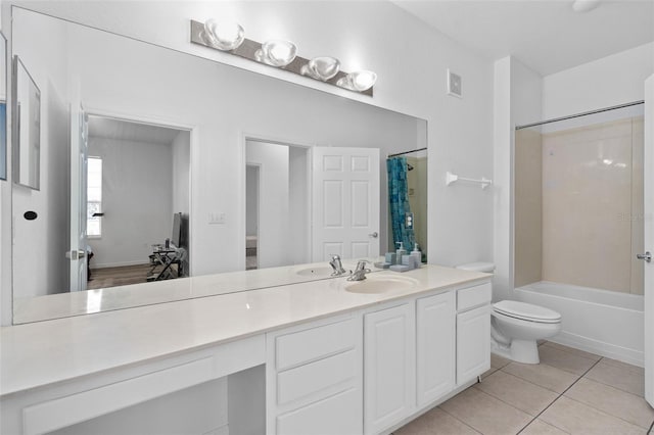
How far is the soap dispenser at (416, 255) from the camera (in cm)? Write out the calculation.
Opposite edges: (414, 244), (421, 266)
Actual size: about 16.8 cm
Size in the image = sqrt((421 - 414)^2 + (266 - 244)^2) = 23 px
Focal length: about 320 px
Distance from the camera = focal length * actual size / size in the image = 320 * 16.8 / 23 = 233.7 cm
